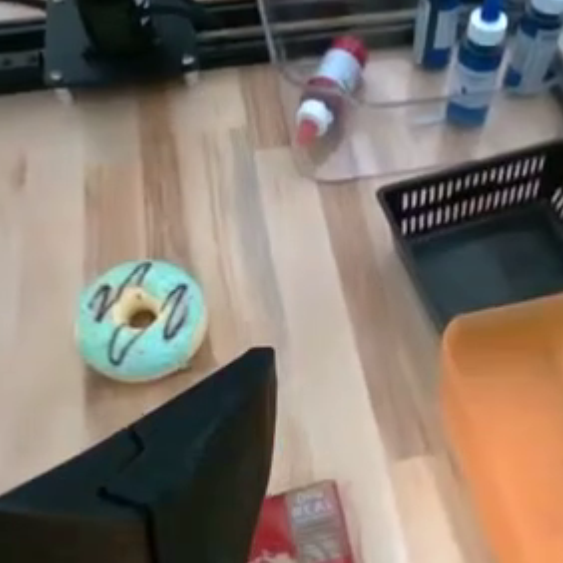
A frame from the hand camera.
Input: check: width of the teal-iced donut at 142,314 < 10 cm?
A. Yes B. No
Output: A
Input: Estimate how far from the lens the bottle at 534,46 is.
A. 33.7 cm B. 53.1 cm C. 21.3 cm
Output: B
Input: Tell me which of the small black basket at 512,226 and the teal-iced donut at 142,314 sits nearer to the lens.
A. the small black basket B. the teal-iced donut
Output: B
